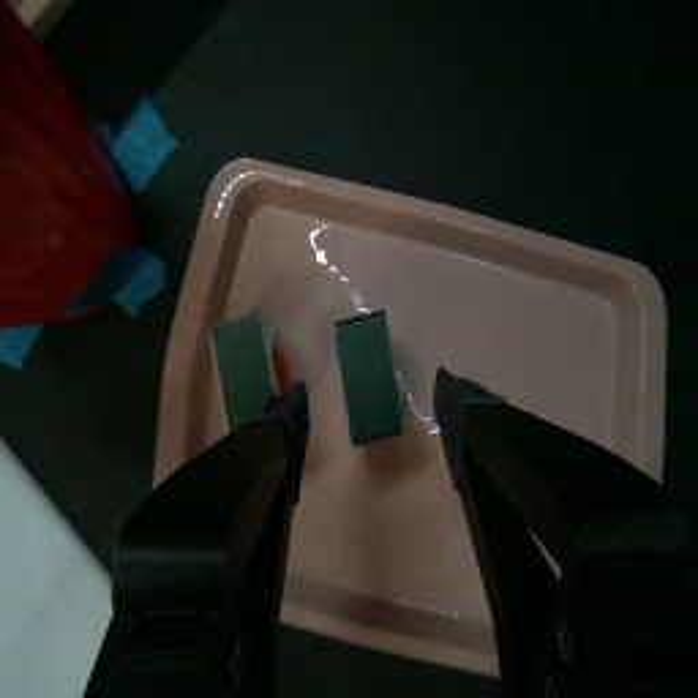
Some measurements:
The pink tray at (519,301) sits 9 in from the camera.
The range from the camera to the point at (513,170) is 9 in.
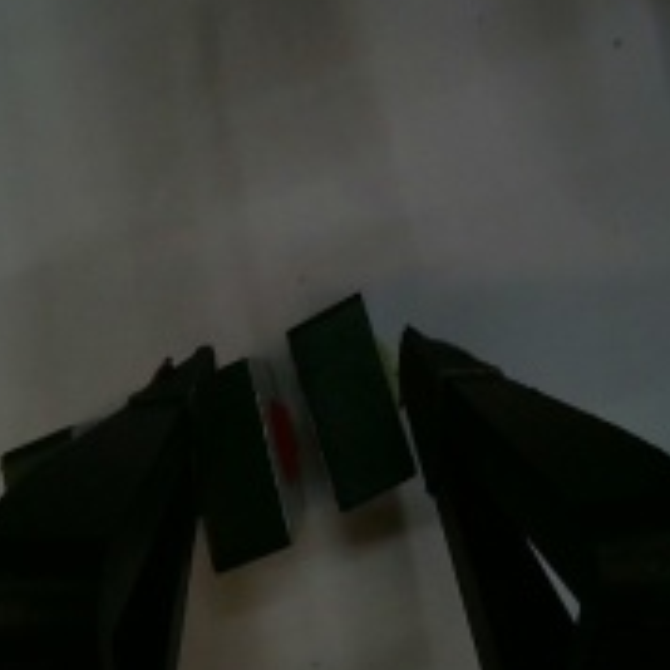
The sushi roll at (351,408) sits 6 in from the camera.
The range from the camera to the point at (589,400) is 7 in.
